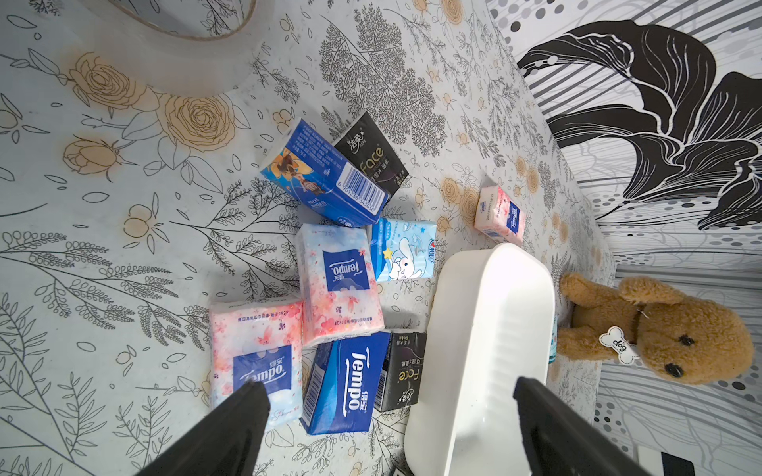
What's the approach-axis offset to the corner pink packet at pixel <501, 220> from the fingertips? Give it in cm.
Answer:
Roughly 23 cm.
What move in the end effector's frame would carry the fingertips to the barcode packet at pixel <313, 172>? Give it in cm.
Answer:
4 cm to the left, 5 cm up, 10 cm forward.
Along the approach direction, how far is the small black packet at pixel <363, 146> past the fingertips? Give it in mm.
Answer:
Roughly 159 mm.
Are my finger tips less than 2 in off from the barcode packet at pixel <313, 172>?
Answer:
No.
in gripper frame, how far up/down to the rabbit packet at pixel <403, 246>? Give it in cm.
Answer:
2 cm down.
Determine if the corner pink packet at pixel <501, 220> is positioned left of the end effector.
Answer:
No.
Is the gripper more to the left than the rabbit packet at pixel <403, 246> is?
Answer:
Yes.
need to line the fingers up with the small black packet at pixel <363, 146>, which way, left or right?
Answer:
Left.
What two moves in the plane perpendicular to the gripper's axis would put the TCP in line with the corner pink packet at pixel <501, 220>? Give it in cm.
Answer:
14 cm to the right, 4 cm down.
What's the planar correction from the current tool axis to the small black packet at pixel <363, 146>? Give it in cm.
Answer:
2 cm to the left, 5 cm up.
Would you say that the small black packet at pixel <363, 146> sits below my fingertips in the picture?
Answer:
No.
